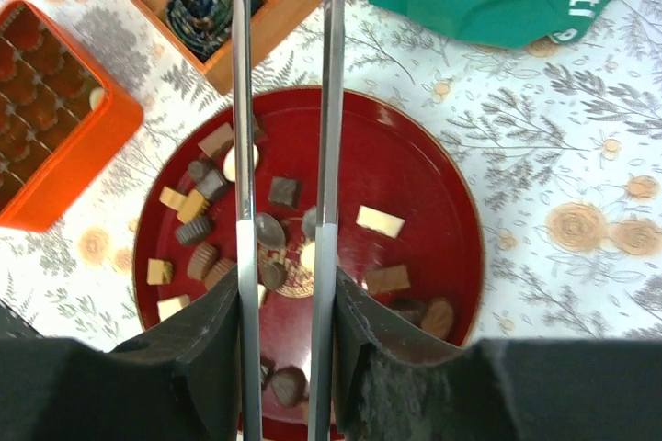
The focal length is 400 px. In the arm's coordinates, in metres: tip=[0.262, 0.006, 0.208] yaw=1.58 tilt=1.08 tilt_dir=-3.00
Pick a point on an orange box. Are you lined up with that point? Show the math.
Orange box: pixel (27, 119)
Going straight down, the gripper lands at: (287, 273)
Error right in the image: about -0.317 m
Error up in the image: about 0.175 m
Image right, in the arm's axes = (cos(yaw), sin(yaw)) = (cos(1.58), sin(1.58)) = (-0.009, 1.000)
Image up, in the arm's axes = (-sin(yaw), cos(yaw)) = (-1.000, -0.009)
Move = error right * image right + error up * image up = -0.317 * (-0.009, 1.000) + 0.175 * (-1.000, -0.009) = (-0.172, -0.319) m
New position = tip + move = (0.262, 0.006) + (-0.172, -0.319) = (0.090, -0.313) m
Length of the move = sqrt((-0.172)^2 + (-0.319)^2) = 0.362 m
Lined up (within 0.02 m)? 0.362 >= 0.02, so no
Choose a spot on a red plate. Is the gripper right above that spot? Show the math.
Red plate: pixel (401, 178)
Going straight down, the gripper lands at: (287, 273)
Error right in the image: about 0.050 m
Error up in the image: about 0.093 m
Image right, in the arm's axes = (cos(yaw), sin(yaw)) = (cos(1.58), sin(1.58)) = (-0.009, 1.000)
Image up, in the arm's axes = (-sin(yaw), cos(yaw)) = (-1.000, -0.009)
Move = error right * image right + error up * image up = 0.050 * (-0.009, 1.000) + 0.093 * (-1.000, -0.009) = (-0.093, 0.049) m
New position = tip + move = (0.262, 0.006) + (-0.093, 0.049) = (0.169, 0.055) m
Length of the move = sqrt((-0.093)^2 + 0.049^2) = 0.105 m
Lined up (within 0.02 m)? 0.105 >= 0.02, so no
